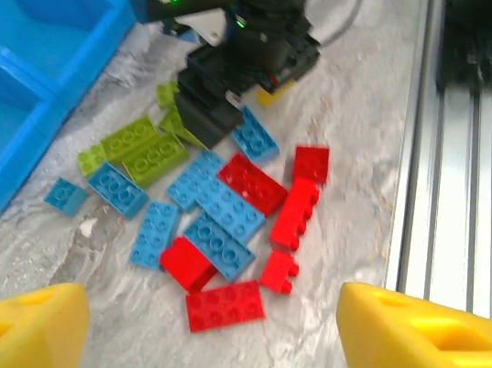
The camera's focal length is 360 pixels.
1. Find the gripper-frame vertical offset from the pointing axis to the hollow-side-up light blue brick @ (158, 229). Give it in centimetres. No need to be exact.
13 centimeters down
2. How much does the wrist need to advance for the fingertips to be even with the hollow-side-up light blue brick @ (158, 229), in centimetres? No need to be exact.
around 21 centimeters
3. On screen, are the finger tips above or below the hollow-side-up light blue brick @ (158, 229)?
below
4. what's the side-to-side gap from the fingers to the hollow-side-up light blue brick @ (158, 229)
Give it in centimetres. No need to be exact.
5 centimeters left
